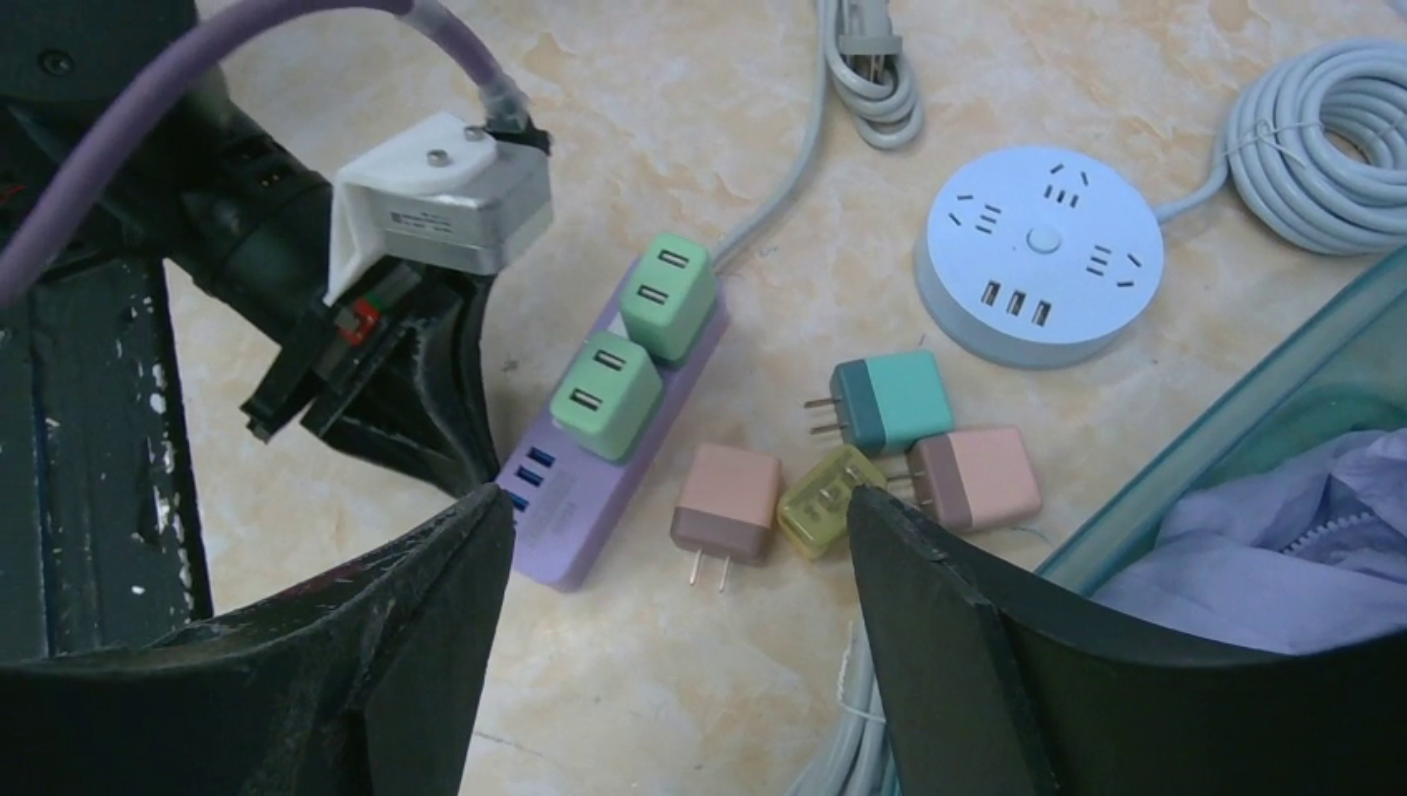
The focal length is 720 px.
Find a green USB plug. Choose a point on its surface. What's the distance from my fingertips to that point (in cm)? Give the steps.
Where the fingertips would meet: pixel (684, 502), depth: about 14.9 cm
Green USB plug: pixel (613, 388), depth: about 27.0 cm
Ahead = object depth - fingertip depth = 27.0 - 14.9 = 12.1 cm
Right of the fingertips: about -3.0 cm
Down from the fingertips: about -2.6 cm
Total distance = sqrt(ahead^2 + right^2 + down^2) = sqrt(12.1^2 + (-3.0)^2 + (-2.6)^2) = 12.7 cm
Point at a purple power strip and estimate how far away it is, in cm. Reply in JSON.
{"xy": [569, 488], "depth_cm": 30.8}
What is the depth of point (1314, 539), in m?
0.265
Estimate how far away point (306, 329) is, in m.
0.233
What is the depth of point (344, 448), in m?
0.299
